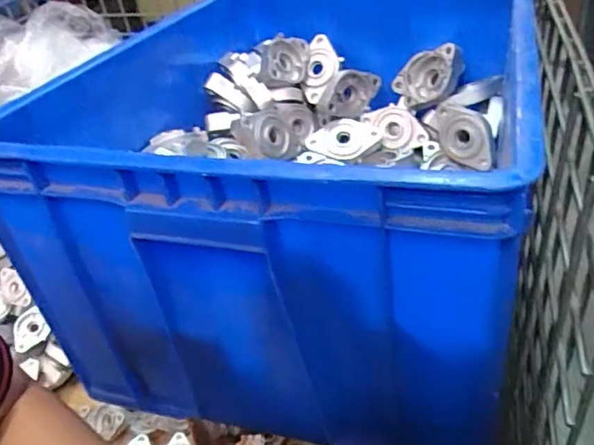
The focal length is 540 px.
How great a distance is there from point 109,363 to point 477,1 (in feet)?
2.085

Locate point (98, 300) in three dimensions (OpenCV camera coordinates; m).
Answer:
(-0.162, 0.063, 0.459)

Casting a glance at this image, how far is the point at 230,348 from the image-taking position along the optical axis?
0.439 meters

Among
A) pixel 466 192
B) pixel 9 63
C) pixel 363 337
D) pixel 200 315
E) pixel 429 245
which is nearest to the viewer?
pixel 466 192

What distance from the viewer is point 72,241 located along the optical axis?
419 mm

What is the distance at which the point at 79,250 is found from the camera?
1.390 feet

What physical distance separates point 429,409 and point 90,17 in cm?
116.0

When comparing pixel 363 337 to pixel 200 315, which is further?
pixel 200 315

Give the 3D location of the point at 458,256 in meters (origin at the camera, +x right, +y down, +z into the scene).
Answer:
(0.096, 0.020, 0.311)

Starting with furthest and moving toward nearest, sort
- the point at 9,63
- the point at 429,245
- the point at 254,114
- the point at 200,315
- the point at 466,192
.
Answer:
1. the point at 9,63
2. the point at 254,114
3. the point at 200,315
4. the point at 429,245
5. the point at 466,192

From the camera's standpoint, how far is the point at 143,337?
471mm

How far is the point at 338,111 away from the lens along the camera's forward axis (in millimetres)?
742

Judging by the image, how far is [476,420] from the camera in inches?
15.18

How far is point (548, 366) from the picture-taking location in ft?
1.245

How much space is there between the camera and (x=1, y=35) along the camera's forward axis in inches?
48.10

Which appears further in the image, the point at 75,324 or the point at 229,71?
the point at 229,71

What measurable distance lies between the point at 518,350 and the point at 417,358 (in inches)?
7.95

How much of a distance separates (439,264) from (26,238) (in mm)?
316

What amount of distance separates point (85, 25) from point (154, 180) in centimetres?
107.9

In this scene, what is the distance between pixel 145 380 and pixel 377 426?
21.8 cm

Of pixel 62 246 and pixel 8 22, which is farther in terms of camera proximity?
pixel 8 22

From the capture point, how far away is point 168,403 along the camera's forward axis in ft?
1.717

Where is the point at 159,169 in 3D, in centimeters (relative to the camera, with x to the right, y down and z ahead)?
(-8.3, -3.2, 33.0)
